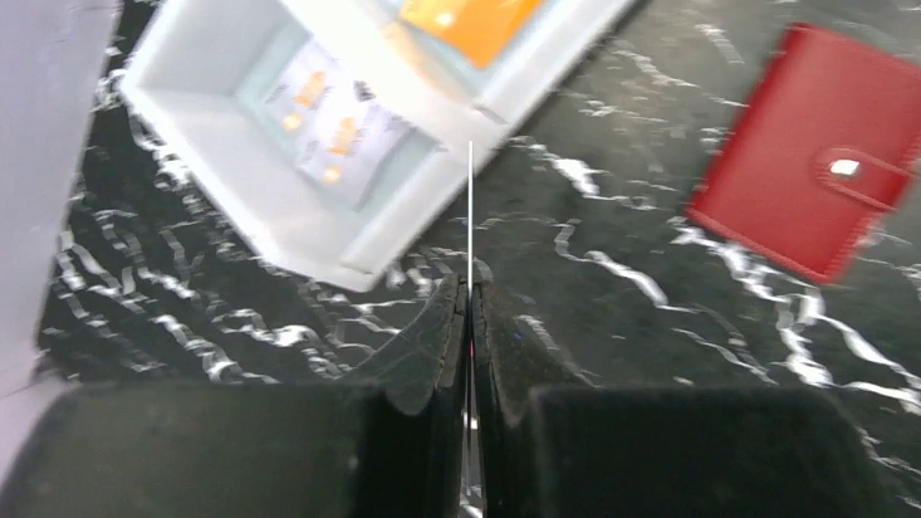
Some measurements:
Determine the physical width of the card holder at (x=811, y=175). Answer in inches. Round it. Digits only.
3
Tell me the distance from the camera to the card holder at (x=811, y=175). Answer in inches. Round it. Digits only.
10
